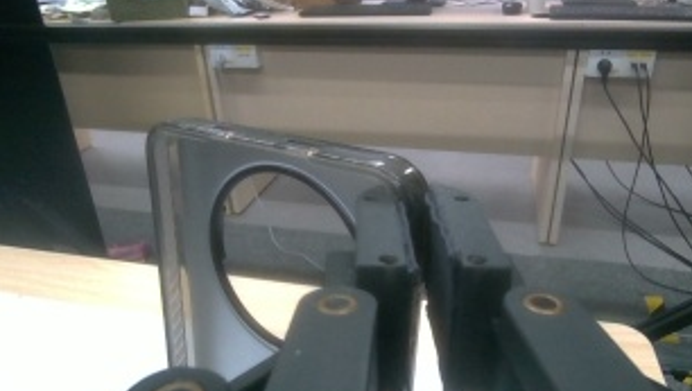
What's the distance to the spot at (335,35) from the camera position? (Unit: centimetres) 112.1 centimetres.
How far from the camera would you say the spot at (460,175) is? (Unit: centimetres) 224.7 centimetres.
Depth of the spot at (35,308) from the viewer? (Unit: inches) 19.2 inches.
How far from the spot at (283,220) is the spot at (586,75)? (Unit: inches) 46.0 inches.
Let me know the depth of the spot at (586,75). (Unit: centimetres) 141.7 centimetres.
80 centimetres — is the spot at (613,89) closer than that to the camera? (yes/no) No.
